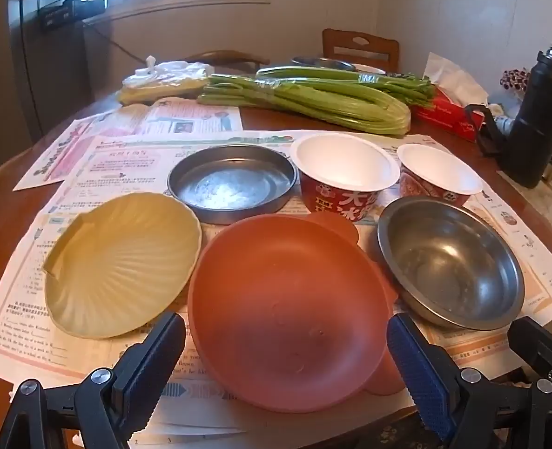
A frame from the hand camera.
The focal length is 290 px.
how far is the point at column 268, row 51 from the point at column 115, row 323 in real life
(in cm) Reply in plain English.
=> Approximately 146.3 centimeters.
how far is the point at column 497, row 220 from the point at column 232, row 89 in real life
(in cm) Reply in plain English.
=> Approximately 50.1 centimeters.
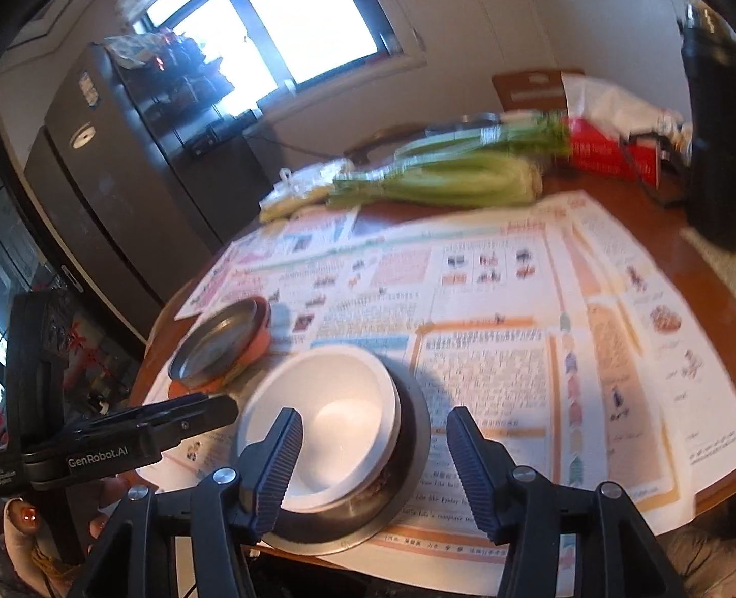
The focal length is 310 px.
how far is the point at column 366, row 101 from the point at column 587, row 366 in real life
(in cm) Reply in plain English.
=> Approximately 143.1 centimeters.
how far is the point at column 163, row 112 from the point at column 446, row 461 in real life
(in cm) Reply in plain English.
=> Approximately 133.5 centimeters.
